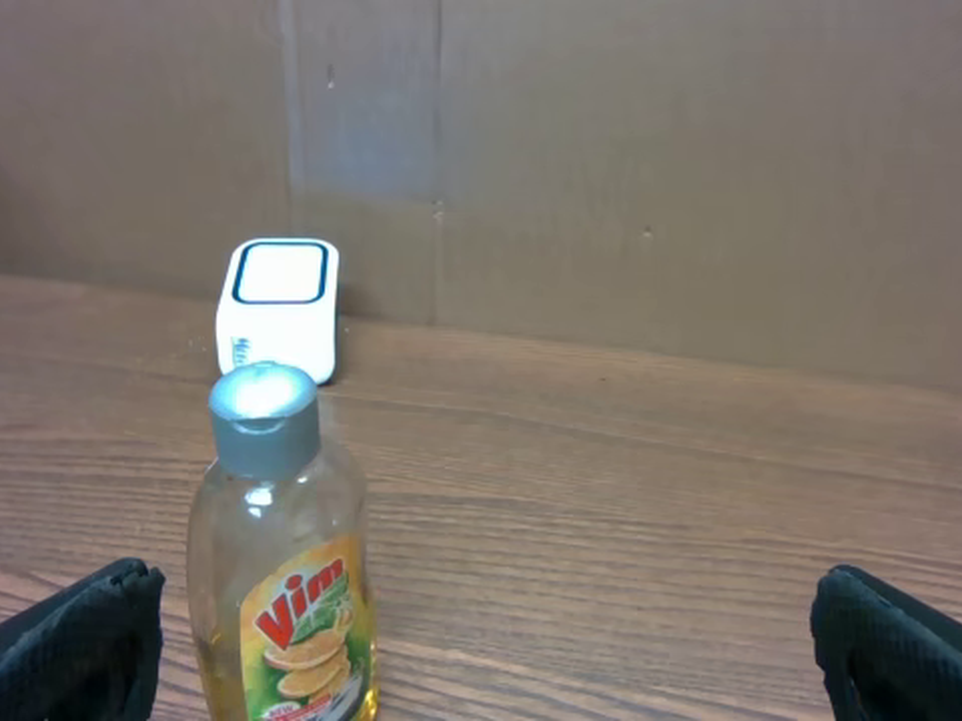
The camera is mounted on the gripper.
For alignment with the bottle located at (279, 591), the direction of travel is left.
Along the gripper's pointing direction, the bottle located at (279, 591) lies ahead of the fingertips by 8.3 cm.
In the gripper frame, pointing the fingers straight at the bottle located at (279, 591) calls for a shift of 7.1 cm to the left and 8.1 cm down.
